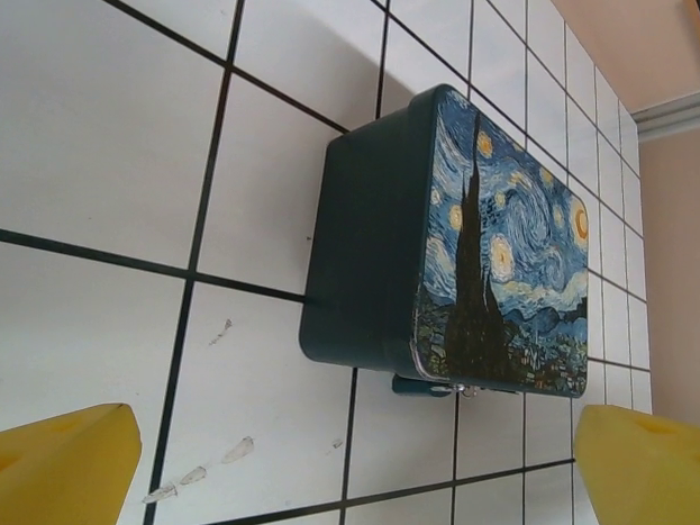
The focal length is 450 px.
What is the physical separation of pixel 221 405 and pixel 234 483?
1.35 inches

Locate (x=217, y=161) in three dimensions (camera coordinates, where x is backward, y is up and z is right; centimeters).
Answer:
(-19.8, 4.5, -5.9)

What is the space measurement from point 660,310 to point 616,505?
73.9cm

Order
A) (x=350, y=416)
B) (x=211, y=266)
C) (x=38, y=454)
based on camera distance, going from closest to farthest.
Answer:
(x=38, y=454)
(x=211, y=266)
(x=350, y=416)

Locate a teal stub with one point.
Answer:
(426, 385)

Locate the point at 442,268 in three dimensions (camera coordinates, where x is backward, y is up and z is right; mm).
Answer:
(-180, -2, 37)

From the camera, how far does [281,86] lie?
0.744ft

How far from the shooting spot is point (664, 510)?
69 millimetres

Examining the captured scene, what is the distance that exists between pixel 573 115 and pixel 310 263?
445 mm

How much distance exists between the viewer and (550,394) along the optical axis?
0.238 metres

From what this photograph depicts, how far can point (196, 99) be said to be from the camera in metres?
0.194

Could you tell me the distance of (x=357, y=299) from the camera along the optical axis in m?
0.188

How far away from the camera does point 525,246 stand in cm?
23.2

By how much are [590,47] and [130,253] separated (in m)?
0.645

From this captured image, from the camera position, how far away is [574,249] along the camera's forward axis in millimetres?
278

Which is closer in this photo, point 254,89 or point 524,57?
point 254,89

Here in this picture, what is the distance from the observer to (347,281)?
19.7cm

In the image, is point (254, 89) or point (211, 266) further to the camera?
point (254, 89)
